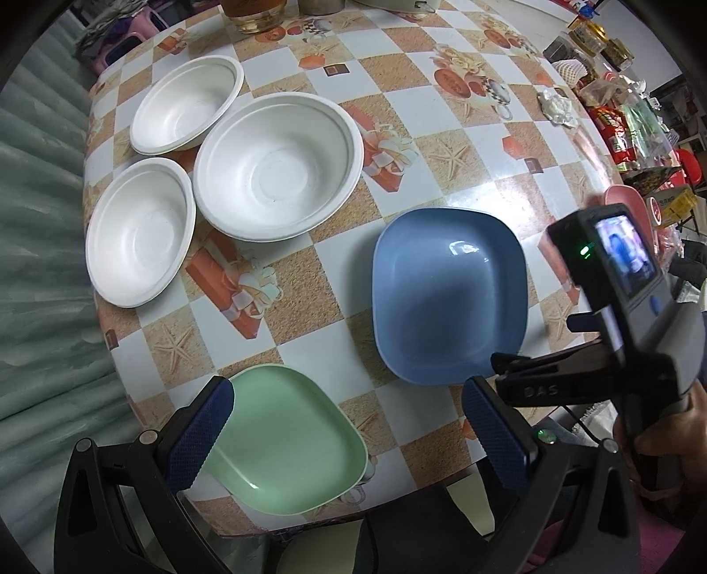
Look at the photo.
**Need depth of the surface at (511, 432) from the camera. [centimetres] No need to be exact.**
About 6 centimetres from the camera.

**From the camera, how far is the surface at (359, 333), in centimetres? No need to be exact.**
The camera is 24 centimetres from the surface at (359, 333).

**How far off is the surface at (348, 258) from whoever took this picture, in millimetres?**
242 millimetres or so.

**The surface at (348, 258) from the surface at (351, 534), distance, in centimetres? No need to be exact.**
Close to 98 centimetres.

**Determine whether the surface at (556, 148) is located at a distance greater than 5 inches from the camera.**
yes

